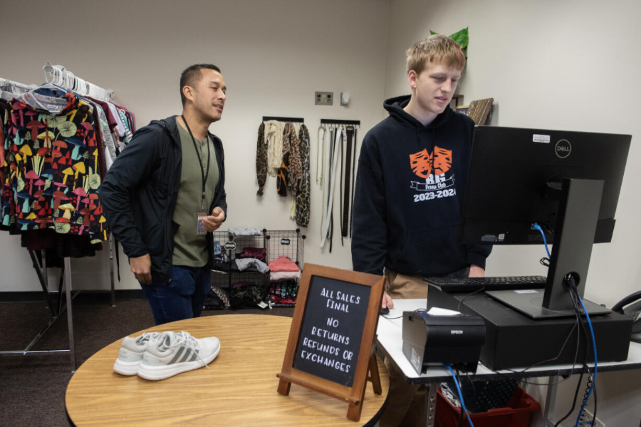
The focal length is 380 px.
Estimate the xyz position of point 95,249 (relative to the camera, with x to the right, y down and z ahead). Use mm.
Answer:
(-1755, 277, 2936)

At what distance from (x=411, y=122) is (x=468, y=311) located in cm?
82

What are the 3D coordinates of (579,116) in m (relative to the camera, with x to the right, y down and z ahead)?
(1.24, -0.46, 1.81)

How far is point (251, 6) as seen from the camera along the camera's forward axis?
391cm

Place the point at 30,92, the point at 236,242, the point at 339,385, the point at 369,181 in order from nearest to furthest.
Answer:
the point at 339,385 → the point at 369,181 → the point at 30,92 → the point at 236,242

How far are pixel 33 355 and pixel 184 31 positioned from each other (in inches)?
125

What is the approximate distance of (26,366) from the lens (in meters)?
2.60

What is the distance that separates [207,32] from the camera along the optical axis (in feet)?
12.7

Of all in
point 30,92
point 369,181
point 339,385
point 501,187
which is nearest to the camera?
point 339,385

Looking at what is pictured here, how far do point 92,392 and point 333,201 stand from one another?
11.4 feet

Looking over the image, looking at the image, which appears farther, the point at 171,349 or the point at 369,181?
the point at 369,181

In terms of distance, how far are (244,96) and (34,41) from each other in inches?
79.3

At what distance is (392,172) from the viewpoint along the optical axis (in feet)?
4.94

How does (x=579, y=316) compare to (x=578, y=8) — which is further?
(x=578, y=8)

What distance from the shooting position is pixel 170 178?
66.0 inches

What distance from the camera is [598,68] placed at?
1.69 metres

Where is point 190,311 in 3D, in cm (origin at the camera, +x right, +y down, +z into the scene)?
(-62, 46, 178)

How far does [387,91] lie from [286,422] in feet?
12.8

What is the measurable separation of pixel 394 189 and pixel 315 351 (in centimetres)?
78

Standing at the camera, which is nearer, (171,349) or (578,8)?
(171,349)

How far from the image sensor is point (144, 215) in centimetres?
167

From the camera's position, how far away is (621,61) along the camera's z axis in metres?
1.58

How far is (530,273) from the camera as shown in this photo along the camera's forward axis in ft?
6.85
